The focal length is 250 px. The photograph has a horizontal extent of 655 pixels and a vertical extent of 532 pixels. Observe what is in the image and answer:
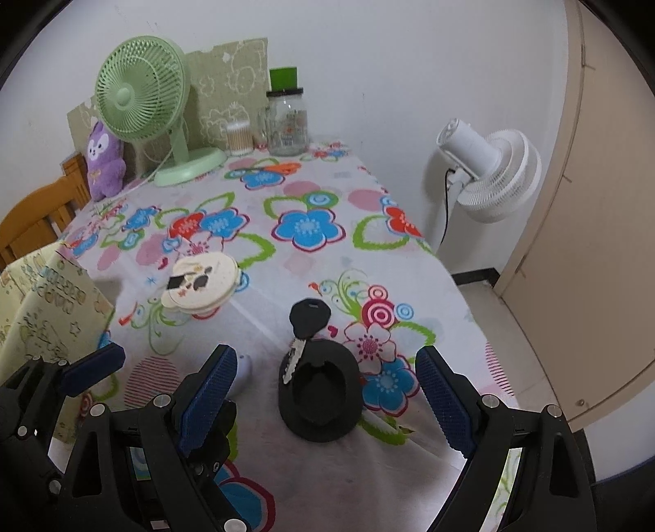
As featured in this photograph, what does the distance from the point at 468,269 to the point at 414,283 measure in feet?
3.45

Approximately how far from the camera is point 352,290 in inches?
8.32

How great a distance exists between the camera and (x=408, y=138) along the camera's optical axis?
590mm

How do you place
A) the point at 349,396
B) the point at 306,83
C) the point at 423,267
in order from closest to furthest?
the point at 349,396 < the point at 423,267 < the point at 306,83

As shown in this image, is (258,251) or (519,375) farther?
(519,375)

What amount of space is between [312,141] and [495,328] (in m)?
1.10

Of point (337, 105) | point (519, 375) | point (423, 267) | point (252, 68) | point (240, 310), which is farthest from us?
point (519, 375)

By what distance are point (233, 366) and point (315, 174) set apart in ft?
1.13

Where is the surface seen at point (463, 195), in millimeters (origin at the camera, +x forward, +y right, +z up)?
(556, 356, 219)

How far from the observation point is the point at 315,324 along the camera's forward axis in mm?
185

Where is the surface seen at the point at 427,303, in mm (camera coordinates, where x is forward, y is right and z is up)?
(200, 86, -20)

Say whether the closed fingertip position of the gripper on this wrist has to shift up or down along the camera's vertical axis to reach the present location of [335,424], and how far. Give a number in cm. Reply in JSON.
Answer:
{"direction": "down", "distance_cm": 4.7}

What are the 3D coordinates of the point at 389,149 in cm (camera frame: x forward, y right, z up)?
(61.2, 17.8, 35.9)

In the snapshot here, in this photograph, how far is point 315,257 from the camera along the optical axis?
0.24m

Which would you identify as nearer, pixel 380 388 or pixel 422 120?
pixel 380 388

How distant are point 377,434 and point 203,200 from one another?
1.211 feet

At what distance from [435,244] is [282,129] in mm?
719

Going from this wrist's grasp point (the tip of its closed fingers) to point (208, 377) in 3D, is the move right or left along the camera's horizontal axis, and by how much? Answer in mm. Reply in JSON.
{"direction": "left", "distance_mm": 46}

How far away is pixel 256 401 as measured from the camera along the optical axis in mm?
146

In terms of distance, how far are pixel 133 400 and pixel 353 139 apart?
67.2 centimetres

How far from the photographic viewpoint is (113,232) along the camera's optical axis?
11.76 inches

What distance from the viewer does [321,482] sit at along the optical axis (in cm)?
11.0

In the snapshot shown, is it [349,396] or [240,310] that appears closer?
[349,396]

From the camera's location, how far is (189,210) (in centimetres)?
32.1

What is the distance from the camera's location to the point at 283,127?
0.40 meters

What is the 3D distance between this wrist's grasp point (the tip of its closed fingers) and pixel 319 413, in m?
0.04

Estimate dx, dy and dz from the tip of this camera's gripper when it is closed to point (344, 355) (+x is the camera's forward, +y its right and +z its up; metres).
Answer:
(0.034, 0.011, -0.014)
